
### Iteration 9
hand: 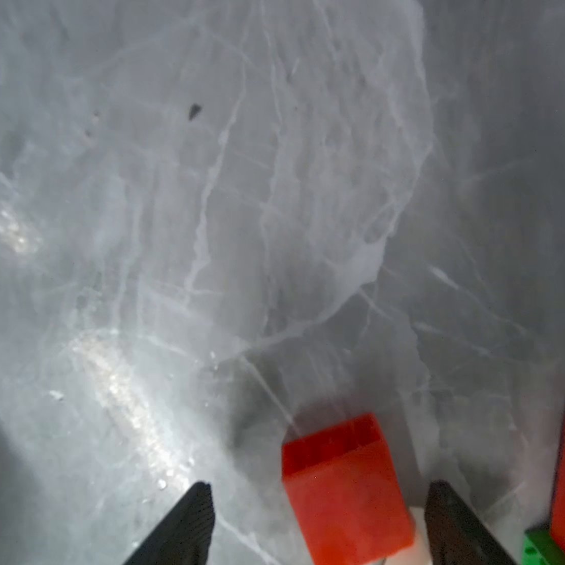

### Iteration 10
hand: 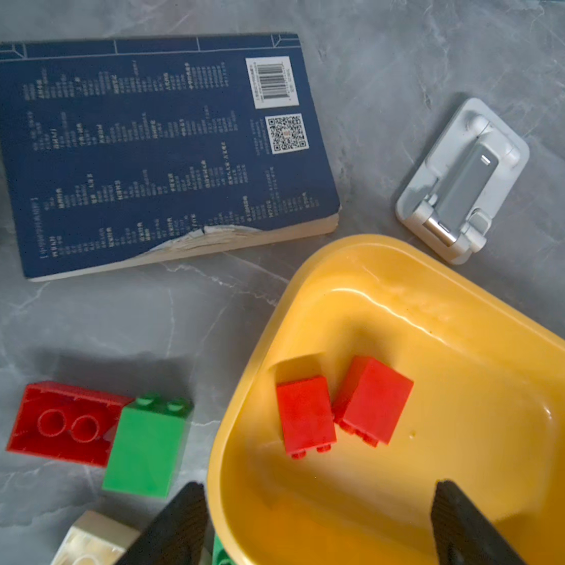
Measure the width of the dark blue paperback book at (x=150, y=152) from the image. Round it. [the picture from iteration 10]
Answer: Maybe 18cm.
